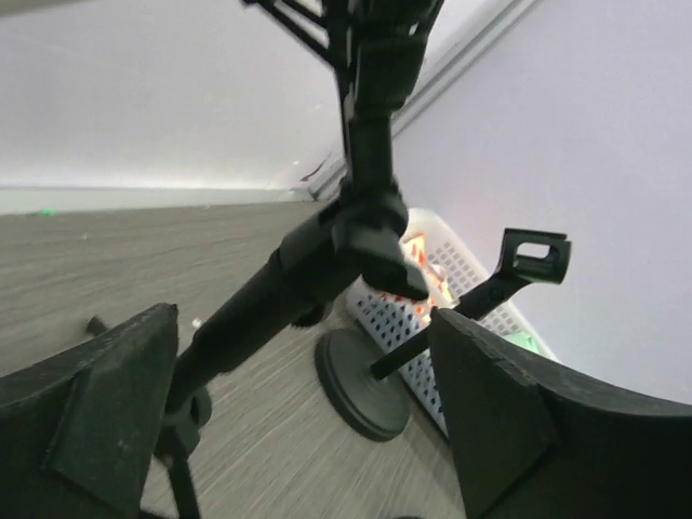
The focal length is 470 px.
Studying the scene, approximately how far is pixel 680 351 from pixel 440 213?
34.4 cm

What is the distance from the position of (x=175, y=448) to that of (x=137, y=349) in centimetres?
6.7

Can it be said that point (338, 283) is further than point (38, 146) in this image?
No

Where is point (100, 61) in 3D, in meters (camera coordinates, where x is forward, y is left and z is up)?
(0.267, 0.147, 0.119)

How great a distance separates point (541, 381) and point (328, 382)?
1.051 ft

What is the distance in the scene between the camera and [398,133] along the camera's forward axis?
0.692m

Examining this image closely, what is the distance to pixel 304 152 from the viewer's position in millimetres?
586

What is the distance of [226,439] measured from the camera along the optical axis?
28.5cm

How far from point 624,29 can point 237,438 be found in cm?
63.6

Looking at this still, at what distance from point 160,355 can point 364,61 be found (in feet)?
0.318

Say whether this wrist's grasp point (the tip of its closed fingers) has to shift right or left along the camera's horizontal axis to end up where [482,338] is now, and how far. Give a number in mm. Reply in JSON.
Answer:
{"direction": "right", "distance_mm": 47}

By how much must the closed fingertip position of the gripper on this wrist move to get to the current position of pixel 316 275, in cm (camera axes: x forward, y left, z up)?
(-2.0, -0.6, 1.4)

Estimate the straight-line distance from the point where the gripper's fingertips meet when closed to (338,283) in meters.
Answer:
0.025

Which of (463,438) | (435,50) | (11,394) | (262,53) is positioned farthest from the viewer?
(435,50)

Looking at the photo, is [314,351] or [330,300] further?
[314,351]

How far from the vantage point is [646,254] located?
611mm

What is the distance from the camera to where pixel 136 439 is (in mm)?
113

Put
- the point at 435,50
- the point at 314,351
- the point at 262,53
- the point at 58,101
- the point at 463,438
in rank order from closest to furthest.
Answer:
the point at 463,438, the point at 58,101, the point at 262,53, the point at 314,351, the point at 435,50

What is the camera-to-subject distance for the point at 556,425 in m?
0.077

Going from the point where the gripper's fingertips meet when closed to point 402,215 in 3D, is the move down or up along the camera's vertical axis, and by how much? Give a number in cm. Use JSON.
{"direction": "up", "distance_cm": 3.0}

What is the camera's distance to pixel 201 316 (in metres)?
0.339

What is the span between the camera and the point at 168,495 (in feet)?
0.767

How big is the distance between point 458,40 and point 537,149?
0.177 metres

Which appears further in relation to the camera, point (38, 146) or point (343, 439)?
point (343, 439)

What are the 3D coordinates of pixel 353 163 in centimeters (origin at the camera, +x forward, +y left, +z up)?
(11.9, -0.2, 2.4)

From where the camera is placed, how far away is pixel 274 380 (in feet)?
1.166

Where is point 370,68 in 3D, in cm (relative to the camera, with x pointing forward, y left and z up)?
(11.0, -0.5, 4.5)
